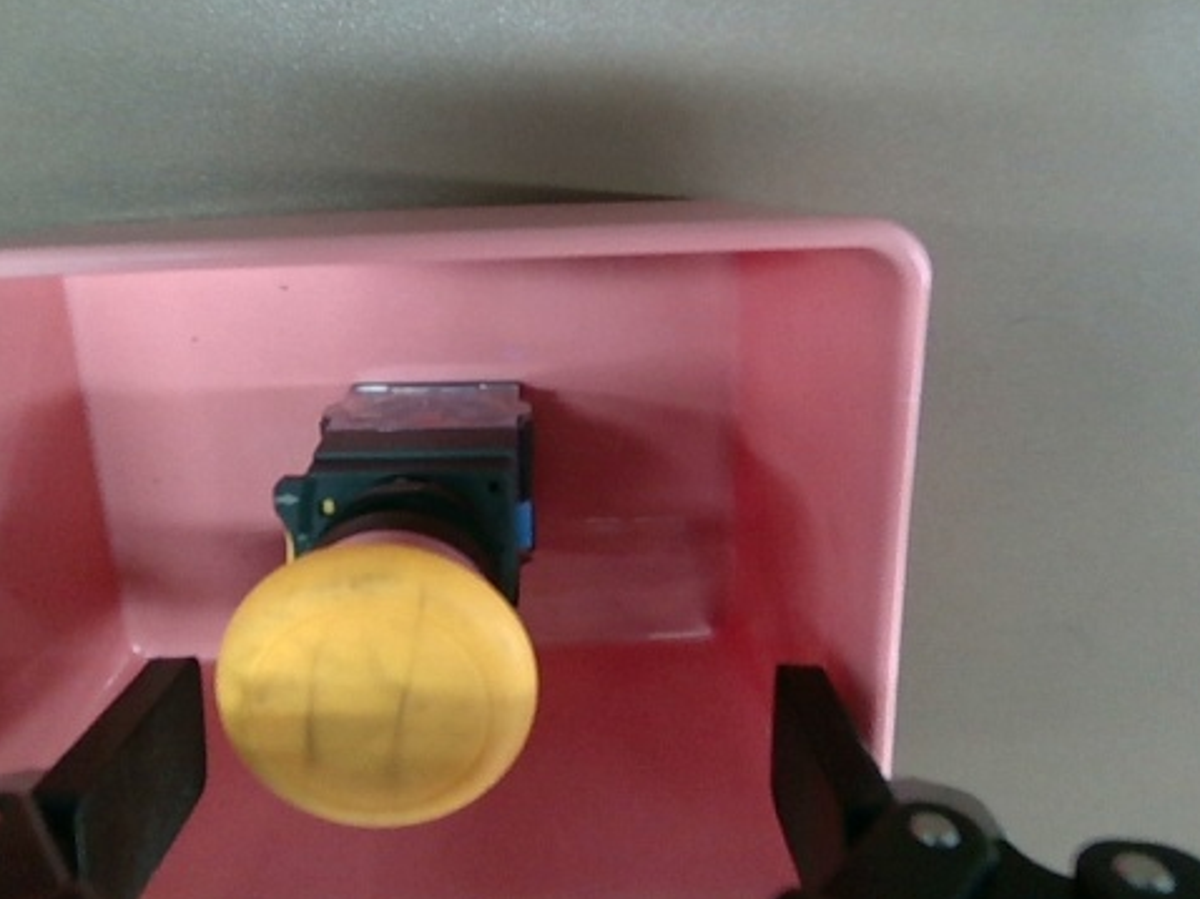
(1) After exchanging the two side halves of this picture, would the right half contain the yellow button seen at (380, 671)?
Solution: Yes.
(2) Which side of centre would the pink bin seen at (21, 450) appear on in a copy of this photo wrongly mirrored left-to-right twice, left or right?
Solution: Left.
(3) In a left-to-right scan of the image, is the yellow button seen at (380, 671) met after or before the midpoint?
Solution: Before.
